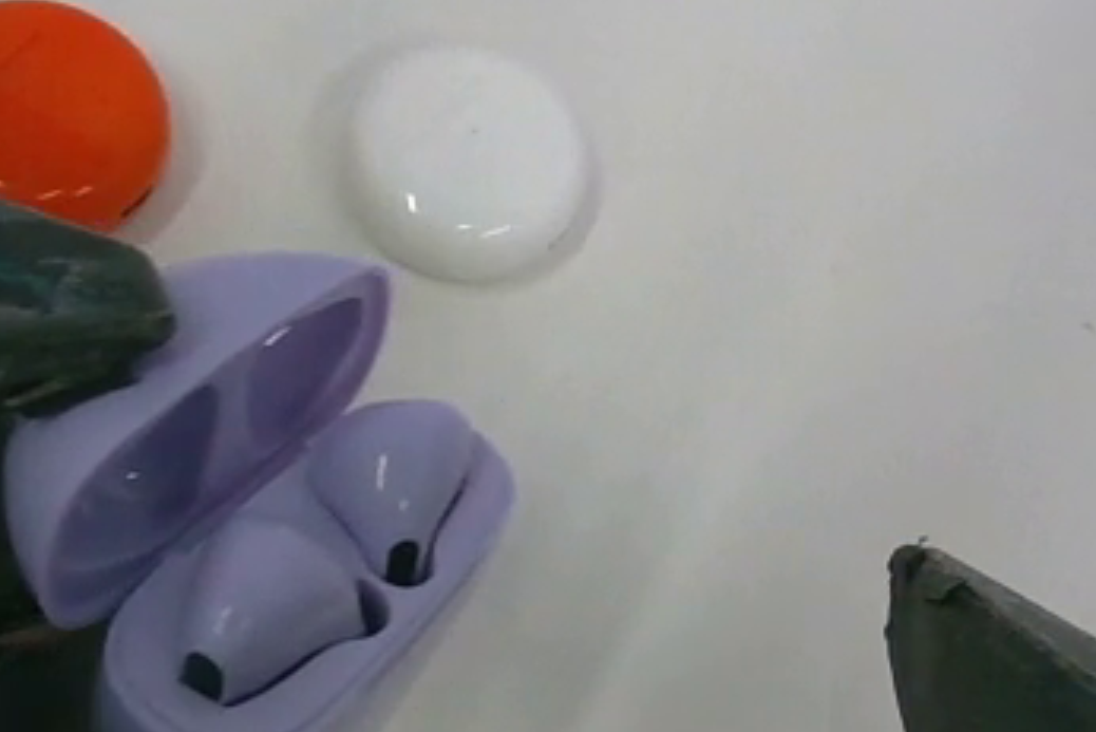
- Held up at the same distance, which would hide a larger area of the wall behind it, the purple earbud near <394, 461> or the white round disc? Answer in JSON.
- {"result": "the white round disc"}
- Holding which one near the lens would still let the robot see more of the scene, the purple earbud near <394, 461> or the white round disc? Answer in JSON.
- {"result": "the purple earbud"}
- Which way should I slide the crop box to centre the purple charging case near <118, 489>, left or right? Answer in JSON.
- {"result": "left"}
- Suppose one were moved onto the camera's line of sight to the other, both keeping their distances. Which of the purple earbud near <394, 461> or the white round disc would be blocked? Answer in JSON.
- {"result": "the white round disc"}
- Sweeping your eyes across from the right edge, would the purple charging case near <118, 489> be seen after or before the midpoint? Answer in JSON.
- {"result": "after"}
- With a depth crop keeping only points closer than some threshold, which of the purple earbud near <394, 461> or the white round disc could be kept while the other is removed? Answer in JSON.
- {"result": "the purple earbud"}
